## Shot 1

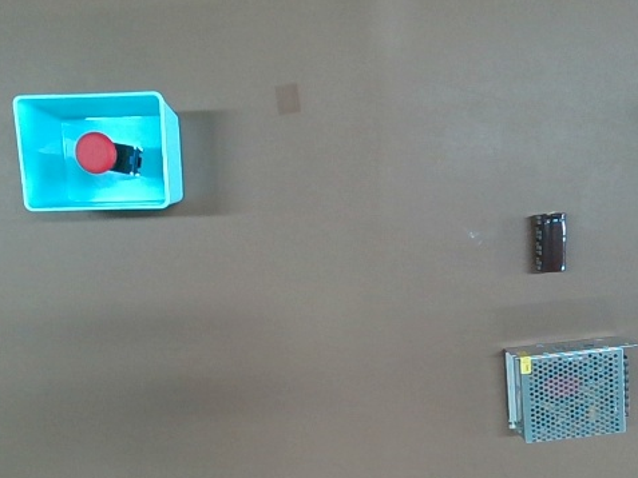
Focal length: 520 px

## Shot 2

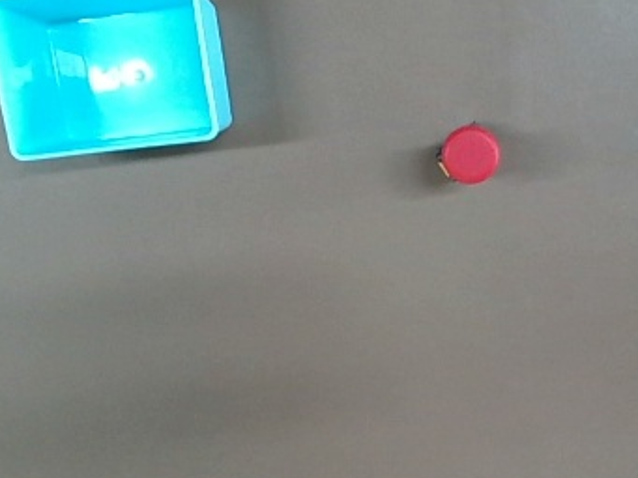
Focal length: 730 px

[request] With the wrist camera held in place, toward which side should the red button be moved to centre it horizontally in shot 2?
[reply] Left.
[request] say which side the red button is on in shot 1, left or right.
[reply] Left.
